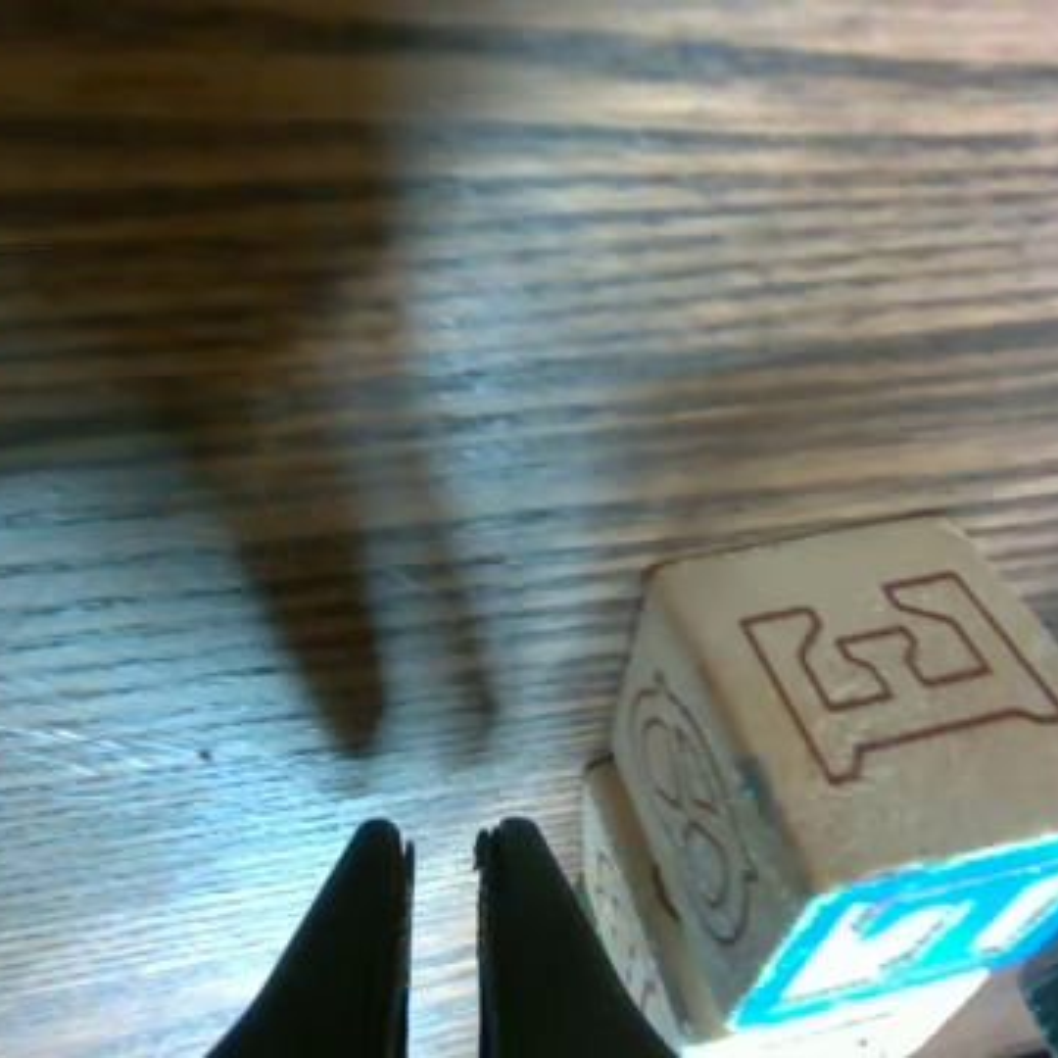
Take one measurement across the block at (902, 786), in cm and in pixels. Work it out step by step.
Actual size ≈ 4.0 cm
Edges: (848, 530), (944, 978)
Size in pixels = √((944 - 848)² + (978 - 530)²) = 458 px
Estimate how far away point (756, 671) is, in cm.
7.7
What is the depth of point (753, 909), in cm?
7.4
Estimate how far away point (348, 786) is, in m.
0.099
